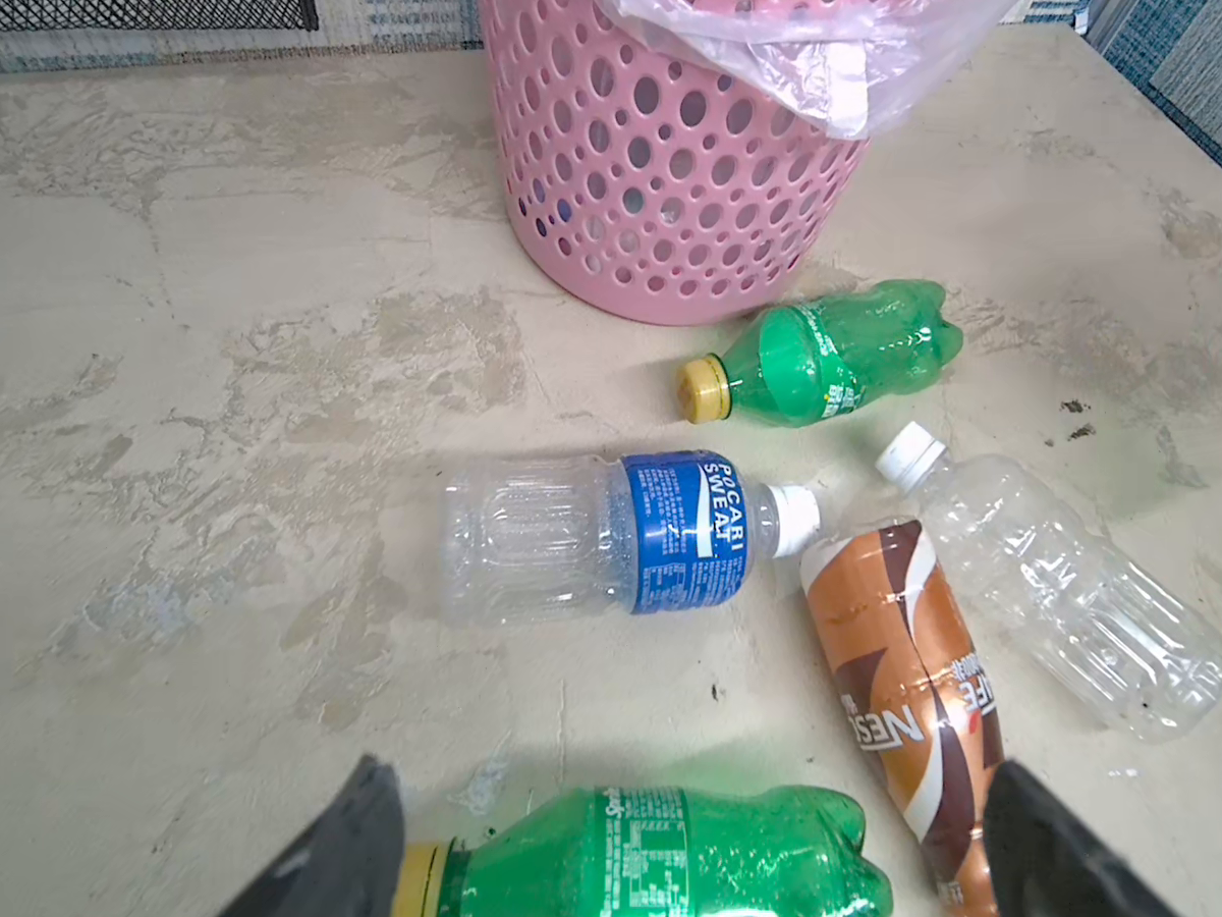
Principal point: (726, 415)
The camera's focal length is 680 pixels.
Report the vector from the camera to the yellow-capped green bottle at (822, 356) as three numbers in inches, with axes x right, y down, z forward.

(2.5, -0.8, 13.2)

